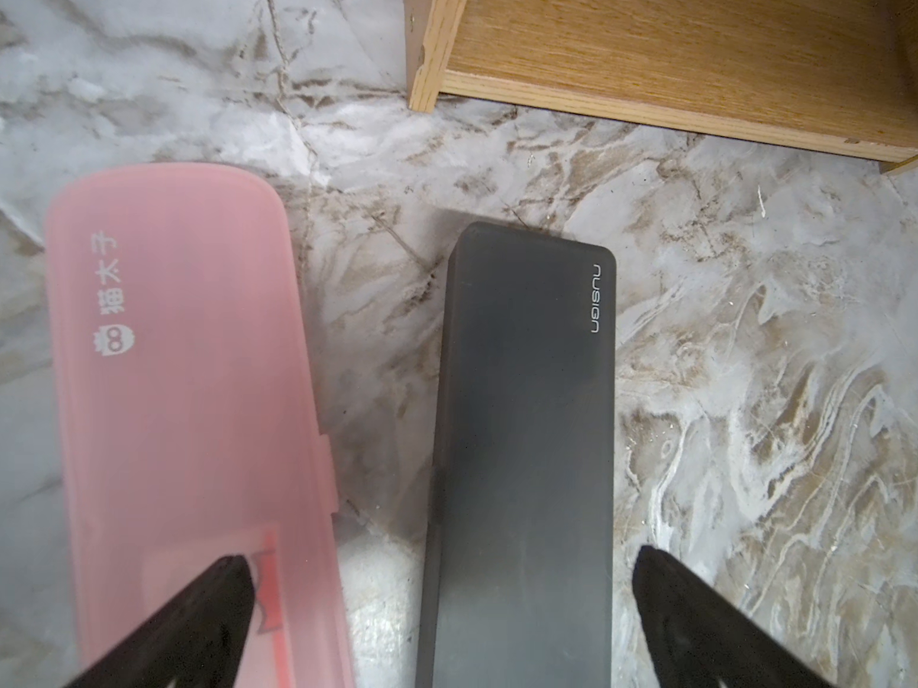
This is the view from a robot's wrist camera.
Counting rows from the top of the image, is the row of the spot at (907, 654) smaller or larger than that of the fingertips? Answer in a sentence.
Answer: The row number is larger for the spot at (907, 654).
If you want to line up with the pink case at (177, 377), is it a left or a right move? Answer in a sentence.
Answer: Horizontally, the pink case at (177, 377) is offset from the gripper to the left.
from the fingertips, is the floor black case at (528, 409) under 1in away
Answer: no
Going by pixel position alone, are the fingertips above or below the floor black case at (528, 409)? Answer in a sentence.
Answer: In the picture, the fingertips are below the floor black case at (528, 409).
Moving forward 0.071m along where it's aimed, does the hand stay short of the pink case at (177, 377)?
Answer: no
